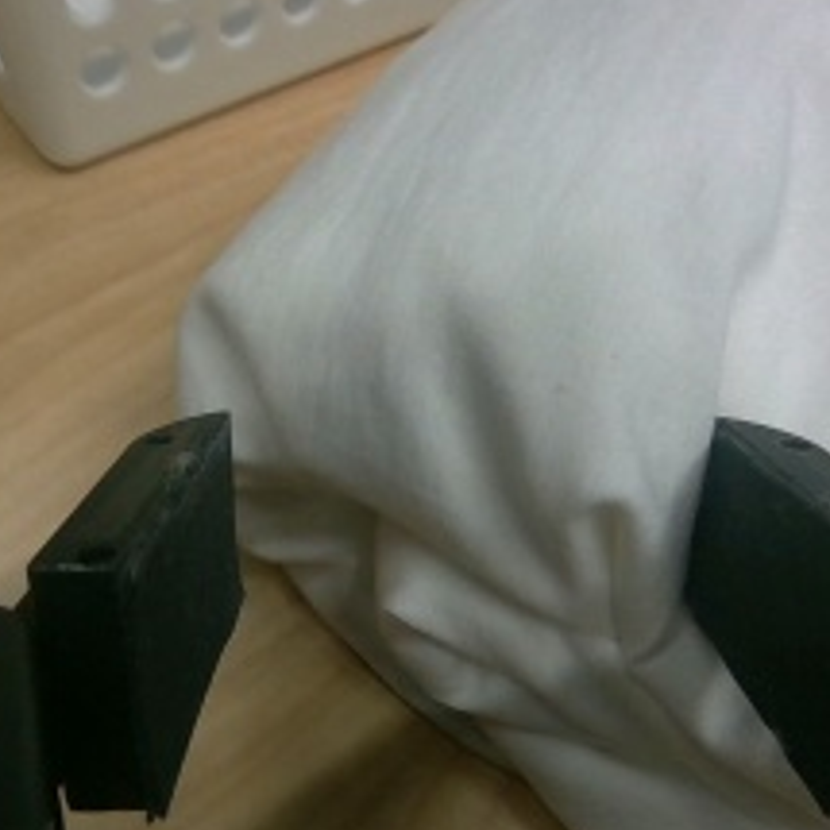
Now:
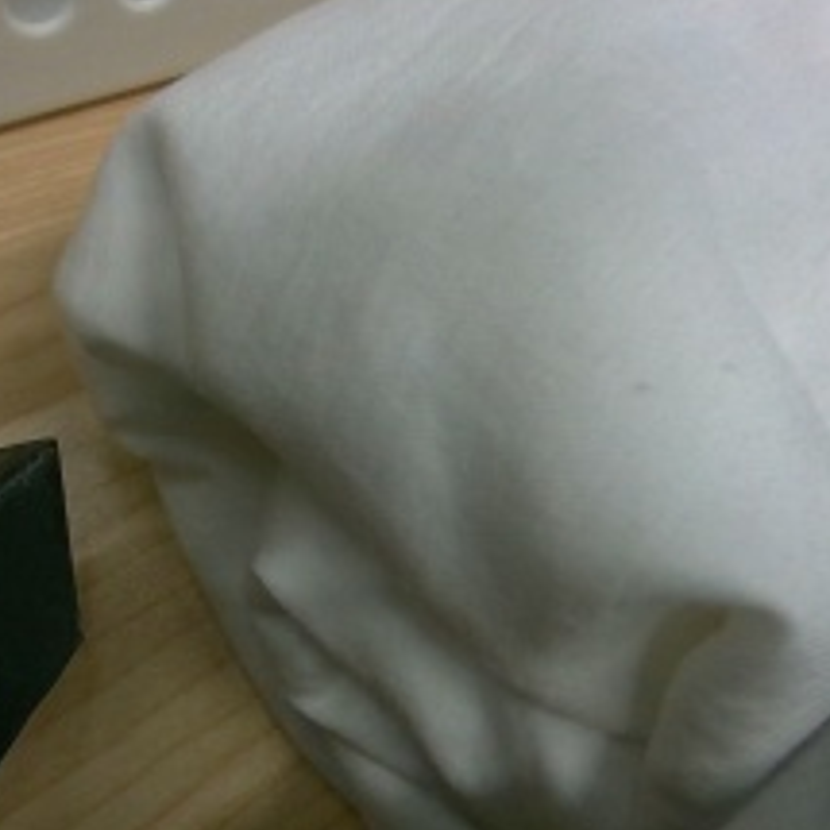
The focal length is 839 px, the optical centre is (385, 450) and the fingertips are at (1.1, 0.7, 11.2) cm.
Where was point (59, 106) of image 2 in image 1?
[194, 117]
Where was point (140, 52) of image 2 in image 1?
[246, 75]
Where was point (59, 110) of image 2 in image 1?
[195, 119]
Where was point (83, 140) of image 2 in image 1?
[206, 143]
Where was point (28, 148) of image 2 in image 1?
[170, 152]
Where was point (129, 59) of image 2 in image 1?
[234, 82]
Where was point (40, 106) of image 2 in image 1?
[181, 119]
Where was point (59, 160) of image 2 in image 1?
[192, 157]
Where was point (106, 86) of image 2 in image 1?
[219, 104]
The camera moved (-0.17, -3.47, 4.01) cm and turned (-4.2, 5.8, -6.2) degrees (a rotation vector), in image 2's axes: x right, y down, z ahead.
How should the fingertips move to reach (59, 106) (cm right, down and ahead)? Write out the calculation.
Match in image 1: (194, 117)
Lens distortion: small
Without the rotation = (194, 117) rotated by (4.2, -5.8, 6.2) degrees = (138, 8)
Disparity in y = 8 - 106 = -98 px
Pixels from centre = 8 - 450 = -442 px
Depth = (focal length * move down - pixels from centre * move ahead) / disparity = (839 * (-3.47) - (-442) * 4.01) / (-98) = (-2911.33 - (-1772.42)) / (-98) = -1138.91 / (-98) = 11.6 cm
Right of the camera = (x - centre x) * depth / focal length = (59 - 385) * 11.6 / 839 = -4.5 cm
Down from the camera = (y - centre y) * depth / focal length = (106 - 450) * 11.6 / 839 = -4.8 cm
From the fingertips = (right, down, depth) - fingertips = (-4.5, -4.8, 11.6) - (1.1, 0.7, 11.2) = (-5.6, -5.5, 0.4) cm
Between the fingers? no
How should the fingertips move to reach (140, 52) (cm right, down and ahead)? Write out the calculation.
Match in image 1: (246, 75)
Lens distortion: small
Without the rotation = (246, 75) rotated by (4.2, -5.8, 6.2) degrees = (198, -29)
Disparity in y = -29 - 52 = -81 px
Pixels from centre = -29 - 450 = -479 px
Depth = (focal length * move down - pixels from centre * move ahead) / disparity = (839 * (-3.47) - (-479) * 4.01) / (-81) = (-2911.33 - (-1920.79)) / (-81) = -990.54 / (-81) = 12.2 cm
Right of the camera = (x - centre x) * depth / focal length = (140 - 385) * 12.2 / 839 = -3.6 cm
Down from the camera = (y - centre y) * depth / focal length = (52 - 450) * 12.2 / 839 = -5.8 cm
From the fingertips = (right, down, depth) - fingertips = (-3.6, -5.8, 12.2) - (1.1, 0.7, 11.2) = (-4.7, -6.5, 1.0) cm
Between the fingers? no
